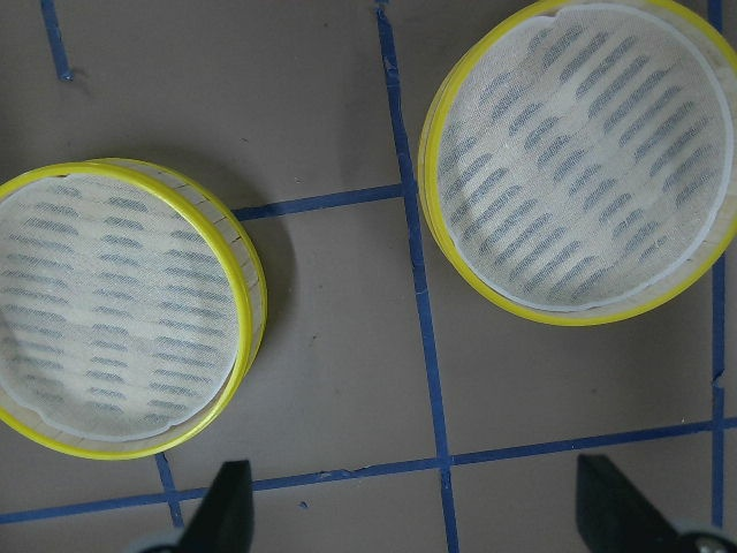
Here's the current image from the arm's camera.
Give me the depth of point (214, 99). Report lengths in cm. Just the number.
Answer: 40.1
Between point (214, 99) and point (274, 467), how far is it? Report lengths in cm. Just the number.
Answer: 30.8
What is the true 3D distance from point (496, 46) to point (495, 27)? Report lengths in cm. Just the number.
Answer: 4.0
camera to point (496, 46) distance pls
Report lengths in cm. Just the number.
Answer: 36.1
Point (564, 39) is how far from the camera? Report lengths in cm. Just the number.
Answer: 36.4
